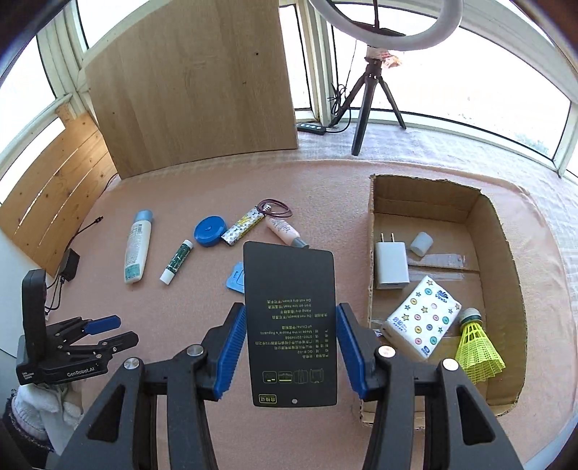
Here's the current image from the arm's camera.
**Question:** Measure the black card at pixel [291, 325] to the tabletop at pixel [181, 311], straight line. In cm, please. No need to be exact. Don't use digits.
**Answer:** Twenty centimetres

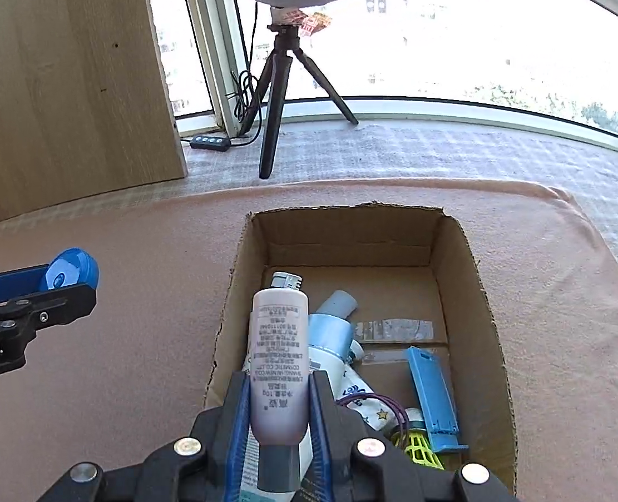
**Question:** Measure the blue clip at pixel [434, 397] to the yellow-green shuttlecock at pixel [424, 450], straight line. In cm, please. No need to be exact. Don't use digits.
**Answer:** Four centimetres

